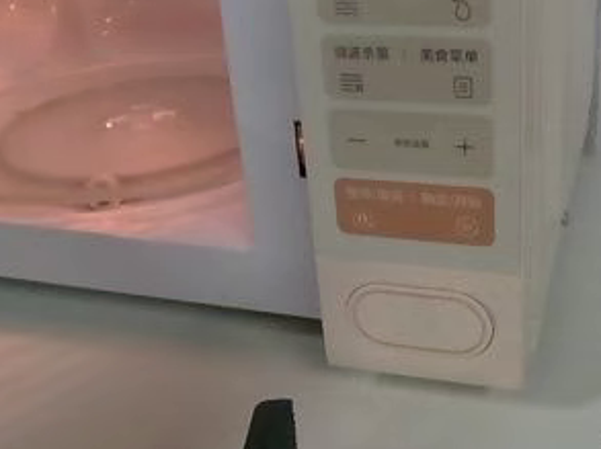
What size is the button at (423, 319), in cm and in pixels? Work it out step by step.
True size ≈ 5.6 cm
Edge pixels: (350, 310), (492, 329)
Size in the image = √((492 − 350)² + (329 − 310)²) = 143 px
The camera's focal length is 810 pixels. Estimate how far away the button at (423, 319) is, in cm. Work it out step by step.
Depth = focal length × true size ÷ size in the image = 810 × 5.6 ÷ 143 = 31.7 cm
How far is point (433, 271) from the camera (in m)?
0.299
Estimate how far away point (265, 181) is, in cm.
30.8
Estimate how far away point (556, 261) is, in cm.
42.4
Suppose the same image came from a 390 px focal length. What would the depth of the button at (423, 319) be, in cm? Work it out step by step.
Depth = focal length × true size ÷ size in the image = 390 × 5.6 ÷ 143 = 15.3 cm
